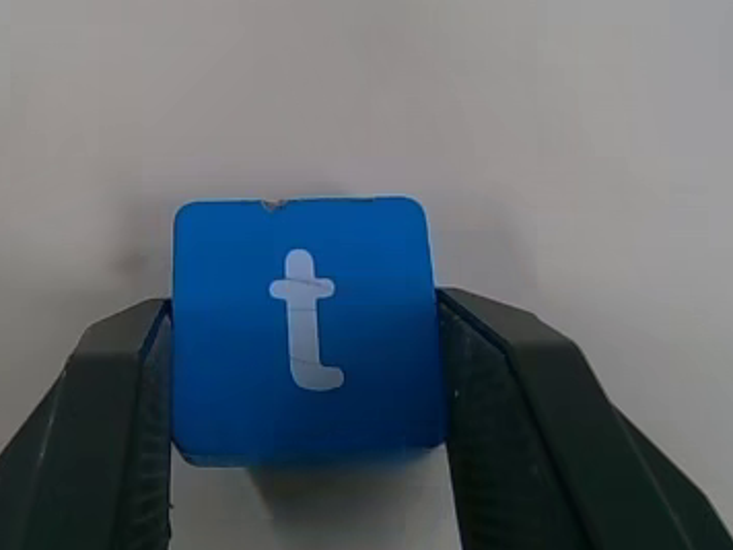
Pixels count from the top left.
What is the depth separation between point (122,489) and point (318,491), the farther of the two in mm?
44
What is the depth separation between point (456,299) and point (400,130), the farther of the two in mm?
29
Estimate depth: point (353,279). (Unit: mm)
98
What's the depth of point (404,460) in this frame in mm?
96
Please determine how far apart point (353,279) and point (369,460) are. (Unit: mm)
21
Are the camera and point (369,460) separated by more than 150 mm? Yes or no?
No
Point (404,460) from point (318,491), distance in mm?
16
